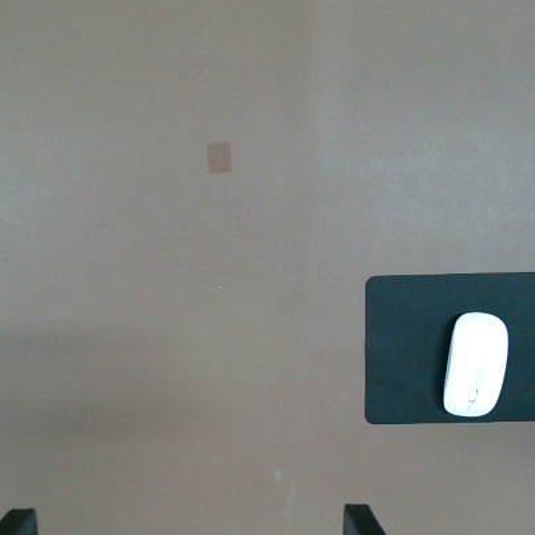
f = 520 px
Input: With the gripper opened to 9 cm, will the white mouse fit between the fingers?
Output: Yes
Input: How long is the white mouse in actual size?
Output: 11.2 cm
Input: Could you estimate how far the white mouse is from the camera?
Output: 53.4 cm
